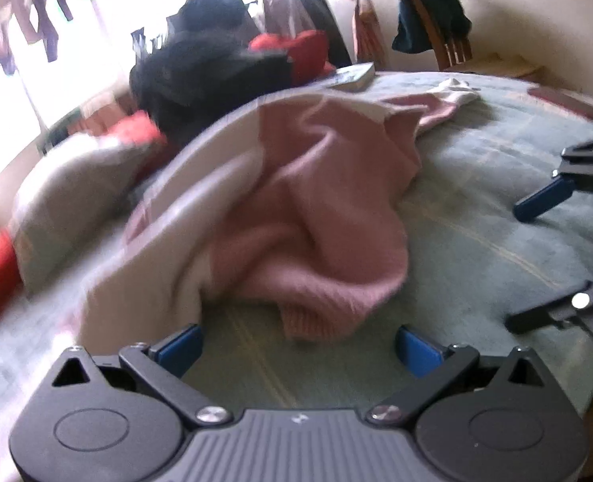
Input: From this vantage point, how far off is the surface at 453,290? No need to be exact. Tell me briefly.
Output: 6 inches, roughly.
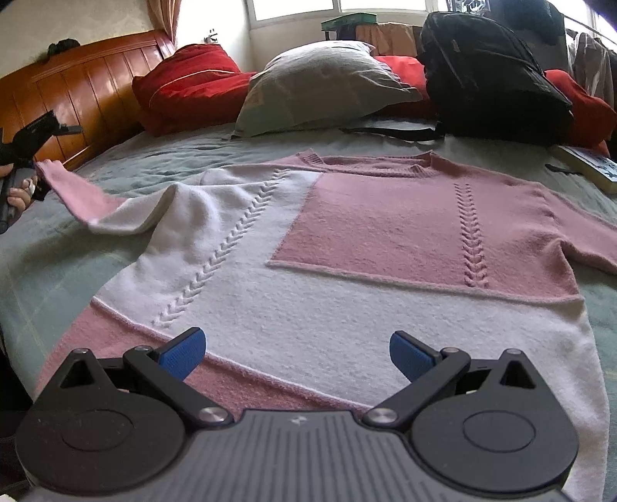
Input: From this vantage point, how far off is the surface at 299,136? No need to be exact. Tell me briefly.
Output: 22 inches, roughly.
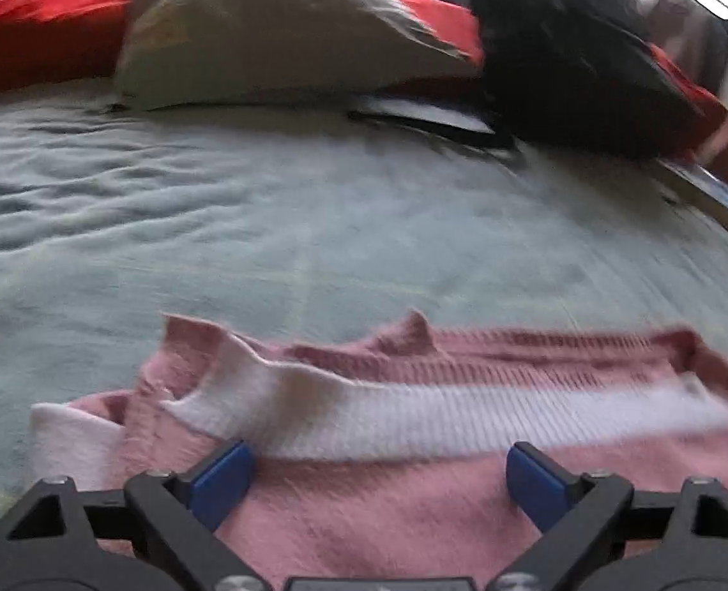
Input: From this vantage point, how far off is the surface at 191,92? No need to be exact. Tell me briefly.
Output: 19 inches, roughly.
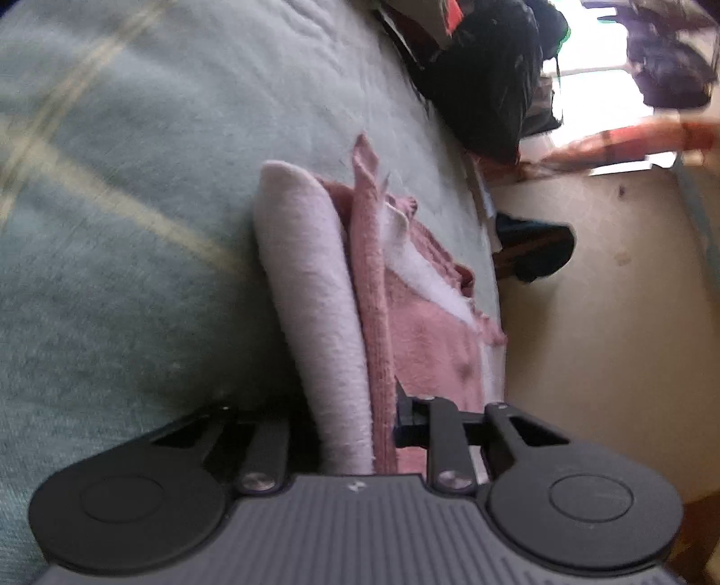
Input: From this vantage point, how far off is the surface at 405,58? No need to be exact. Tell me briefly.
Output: 17 inches, roughly.
